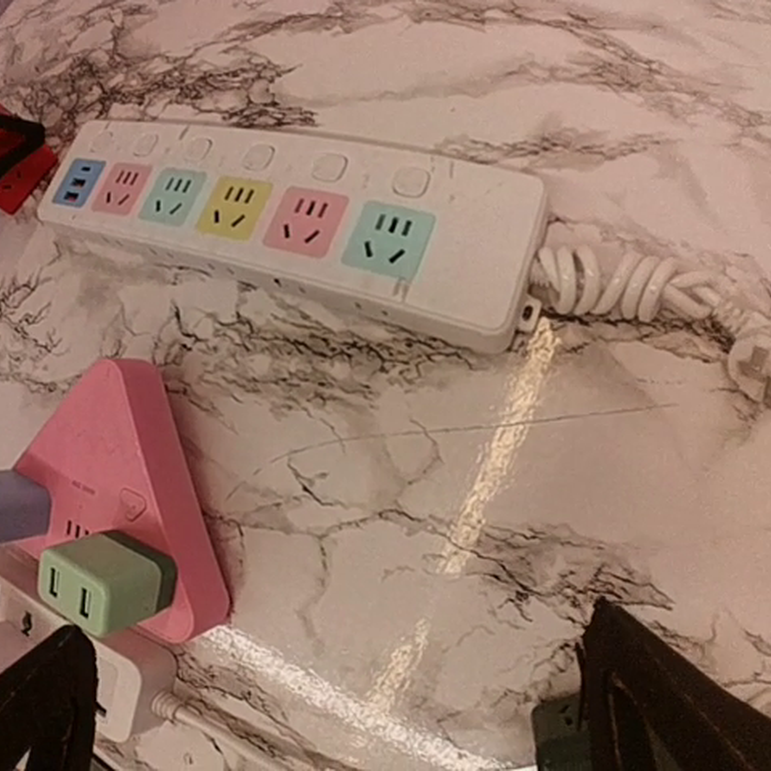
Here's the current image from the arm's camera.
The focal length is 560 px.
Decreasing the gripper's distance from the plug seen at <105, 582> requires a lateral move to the left.
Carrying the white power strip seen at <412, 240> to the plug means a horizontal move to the left in the frame.
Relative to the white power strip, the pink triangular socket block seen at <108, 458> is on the left in the image.
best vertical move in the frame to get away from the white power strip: down
